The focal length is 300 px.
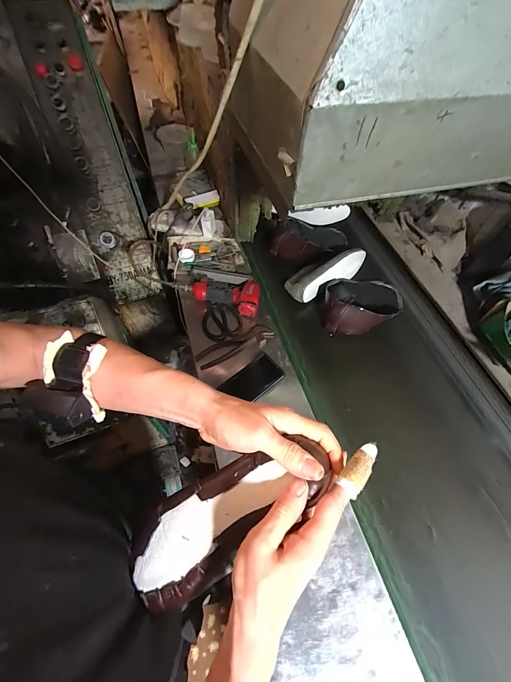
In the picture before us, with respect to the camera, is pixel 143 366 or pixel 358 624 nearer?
pixel 143 366

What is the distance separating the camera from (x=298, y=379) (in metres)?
0.726

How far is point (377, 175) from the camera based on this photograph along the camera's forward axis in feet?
1.494

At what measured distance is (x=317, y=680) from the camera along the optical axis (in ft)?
1.549

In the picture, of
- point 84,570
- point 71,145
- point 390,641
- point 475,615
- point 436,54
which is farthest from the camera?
point 71,145

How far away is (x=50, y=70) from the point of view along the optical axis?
3.520 ft

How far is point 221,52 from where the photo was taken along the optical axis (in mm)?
1560

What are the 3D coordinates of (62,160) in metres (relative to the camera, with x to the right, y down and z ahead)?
(-0.622, -0.584, 0.977)

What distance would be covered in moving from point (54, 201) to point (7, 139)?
183 mm

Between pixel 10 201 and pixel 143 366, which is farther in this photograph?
pixel 10 201

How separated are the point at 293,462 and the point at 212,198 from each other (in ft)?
4.313

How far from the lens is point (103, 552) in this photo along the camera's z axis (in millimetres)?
312

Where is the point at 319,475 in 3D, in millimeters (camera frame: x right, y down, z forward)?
(57, 120, 271)

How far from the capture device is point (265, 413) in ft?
0.962

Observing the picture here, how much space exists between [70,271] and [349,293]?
922 mm

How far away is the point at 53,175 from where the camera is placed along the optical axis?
95.3 cm

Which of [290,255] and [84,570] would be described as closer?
[84,570]

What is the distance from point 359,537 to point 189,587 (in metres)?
0.379

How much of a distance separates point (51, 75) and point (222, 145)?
630 mm

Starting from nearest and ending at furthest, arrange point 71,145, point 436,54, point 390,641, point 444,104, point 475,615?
point 436,54 < point 444,104 < point 390,641 < point 475,615 < point 71,145

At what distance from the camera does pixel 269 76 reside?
43.6 cm

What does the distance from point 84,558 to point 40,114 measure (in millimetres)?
1291

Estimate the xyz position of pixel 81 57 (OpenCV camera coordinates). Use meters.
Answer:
(-0.734, -1.199, 1.279)
